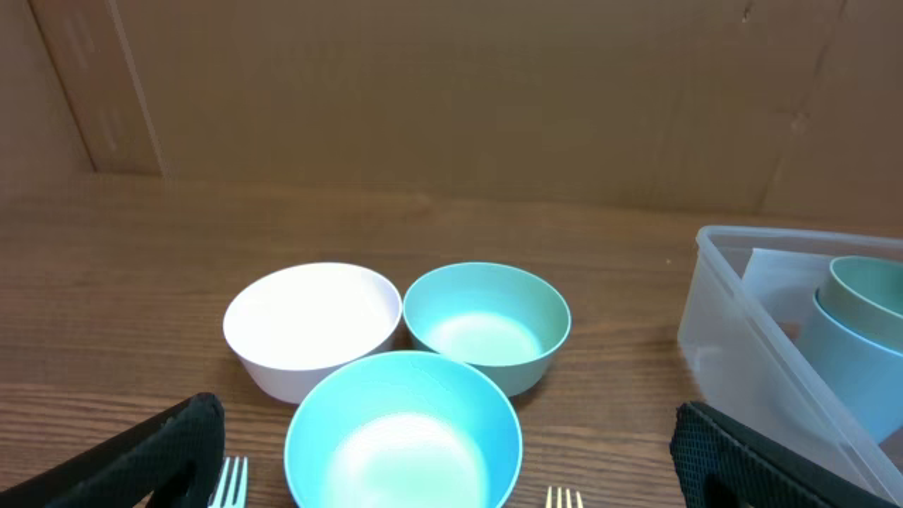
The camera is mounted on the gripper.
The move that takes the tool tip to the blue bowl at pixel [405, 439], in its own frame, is 3 cm left, 15 cm down and 13 cm forward.
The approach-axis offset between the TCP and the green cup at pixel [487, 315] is 25 cm.
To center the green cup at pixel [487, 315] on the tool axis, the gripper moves 3 cm right and 14 cm down.
